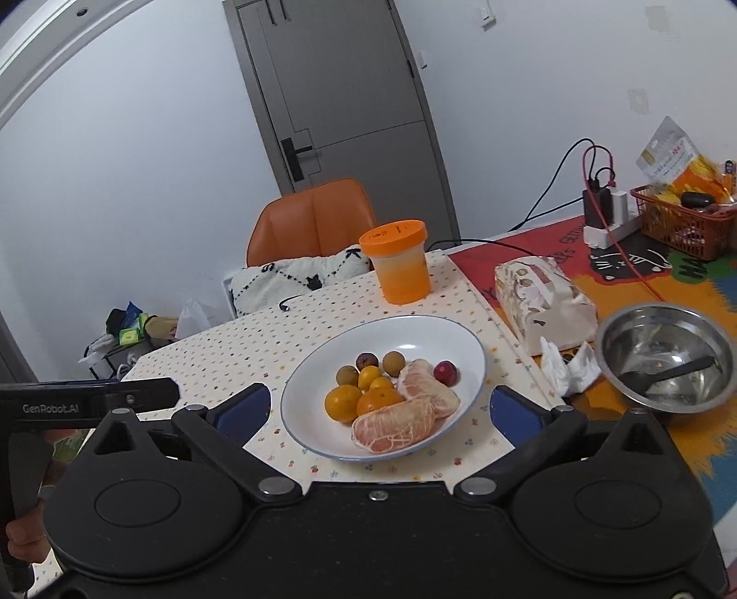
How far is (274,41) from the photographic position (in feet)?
4.286

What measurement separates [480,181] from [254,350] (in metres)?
1.247

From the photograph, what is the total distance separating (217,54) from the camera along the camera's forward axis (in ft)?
4.201

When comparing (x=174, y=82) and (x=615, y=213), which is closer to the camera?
(x=615, y=213)

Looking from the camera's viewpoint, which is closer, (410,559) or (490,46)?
(410,559)

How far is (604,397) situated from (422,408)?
0.168m

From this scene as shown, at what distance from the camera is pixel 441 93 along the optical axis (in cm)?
137.5

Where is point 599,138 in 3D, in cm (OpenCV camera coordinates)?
(52.7, -39.8, 62.6)

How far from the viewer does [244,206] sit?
1652mm

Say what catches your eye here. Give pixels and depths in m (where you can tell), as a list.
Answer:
- white plate (460,336): 0.344 m
- red jujube (445,372): 0.317 m
- spoon (680,371)
- tissue pack (544,300): 0.314 m
- orange-lidded tub (399,260): 0.479 m
- red basket (686,221)

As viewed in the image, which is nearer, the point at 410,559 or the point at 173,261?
the point at 410,559

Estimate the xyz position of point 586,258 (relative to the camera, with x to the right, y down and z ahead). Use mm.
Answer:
(332, -74, 477)

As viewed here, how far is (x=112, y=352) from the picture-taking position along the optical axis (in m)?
1.603

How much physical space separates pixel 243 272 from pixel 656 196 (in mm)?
1081

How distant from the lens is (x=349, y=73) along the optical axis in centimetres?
145.7

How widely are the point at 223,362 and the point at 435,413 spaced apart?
1.239 ft

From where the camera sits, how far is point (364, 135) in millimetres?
1609

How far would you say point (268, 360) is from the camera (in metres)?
0.476
